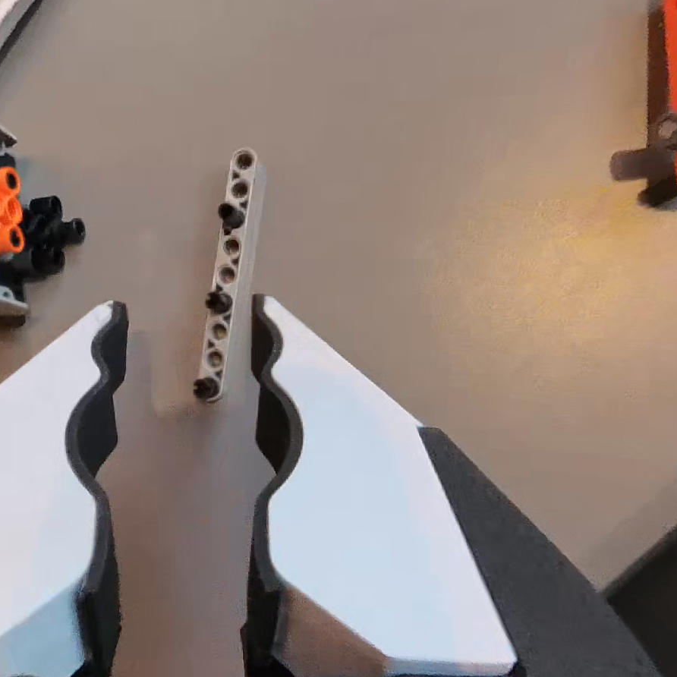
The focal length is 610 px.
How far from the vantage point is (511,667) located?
0.07 meters

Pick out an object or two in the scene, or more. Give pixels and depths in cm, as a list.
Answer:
- grey table [451, 343]: 17.2 cm

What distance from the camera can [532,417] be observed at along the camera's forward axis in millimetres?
169

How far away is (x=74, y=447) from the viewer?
3.31 inches

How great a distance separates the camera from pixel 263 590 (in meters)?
0.07

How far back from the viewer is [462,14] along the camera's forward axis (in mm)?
176

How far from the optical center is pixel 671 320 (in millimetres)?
168

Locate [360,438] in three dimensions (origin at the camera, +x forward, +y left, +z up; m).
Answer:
(0.095, -0.002, -0.015)

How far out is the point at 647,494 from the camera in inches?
6.55

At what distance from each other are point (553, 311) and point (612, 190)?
32mm

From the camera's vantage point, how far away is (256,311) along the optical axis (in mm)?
128

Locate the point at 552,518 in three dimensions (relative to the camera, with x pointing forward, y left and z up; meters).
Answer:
(0.168, -0.050, -0.046)
